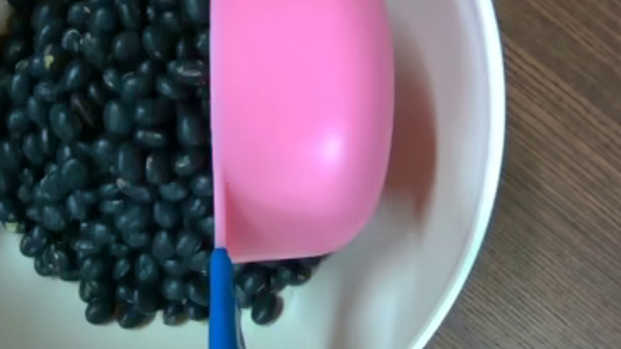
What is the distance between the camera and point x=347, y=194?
Around 0.118 m.
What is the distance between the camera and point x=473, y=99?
Around 0.122 m.
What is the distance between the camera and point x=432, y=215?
Around 0.138 m.
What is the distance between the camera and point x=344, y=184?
Around 0.117 m.
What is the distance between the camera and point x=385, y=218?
Around 0.160 m.
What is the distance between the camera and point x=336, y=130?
Around 0.114 m.
